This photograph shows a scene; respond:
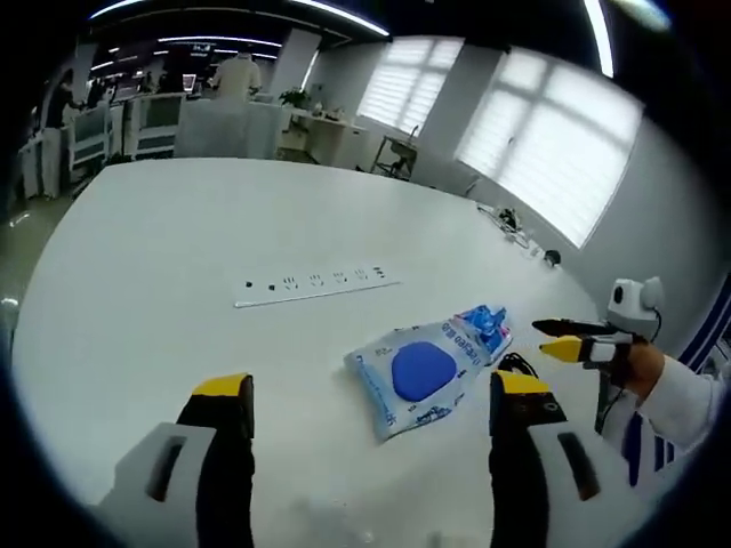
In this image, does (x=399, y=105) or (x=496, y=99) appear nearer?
(x=496, y=99)

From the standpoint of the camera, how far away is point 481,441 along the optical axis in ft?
0.781

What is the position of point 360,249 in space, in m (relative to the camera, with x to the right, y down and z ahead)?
(-0.024, -0.046, 0.482)

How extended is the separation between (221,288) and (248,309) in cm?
5.3

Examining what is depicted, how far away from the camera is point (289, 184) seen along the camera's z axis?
1.982ft

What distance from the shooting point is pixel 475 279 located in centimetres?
58.5

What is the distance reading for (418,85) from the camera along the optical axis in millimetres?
2696

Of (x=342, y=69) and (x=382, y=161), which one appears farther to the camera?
(x=342, y=69)

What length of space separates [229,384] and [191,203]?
0.473 meters

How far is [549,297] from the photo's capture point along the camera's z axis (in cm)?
75.9

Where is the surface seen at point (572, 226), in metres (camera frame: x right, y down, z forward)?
(1.820, -0.414, 1.600)

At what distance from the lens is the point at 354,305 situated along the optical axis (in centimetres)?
35.6

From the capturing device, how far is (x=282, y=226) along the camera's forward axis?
0.441m

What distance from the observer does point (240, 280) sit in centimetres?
30.4

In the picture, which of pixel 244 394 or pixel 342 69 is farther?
pixel 342 69

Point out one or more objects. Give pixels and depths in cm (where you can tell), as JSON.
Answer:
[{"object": "coiled black cable", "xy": [516, 365]}, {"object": "white table", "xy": [229, 217], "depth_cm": 39.8}, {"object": "smaller blue packet", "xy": [482, 325]}, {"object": "white power strip", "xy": [313, 284], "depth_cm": 35.6}]

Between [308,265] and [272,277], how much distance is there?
7.1 cm

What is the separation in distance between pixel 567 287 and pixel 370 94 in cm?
422.6
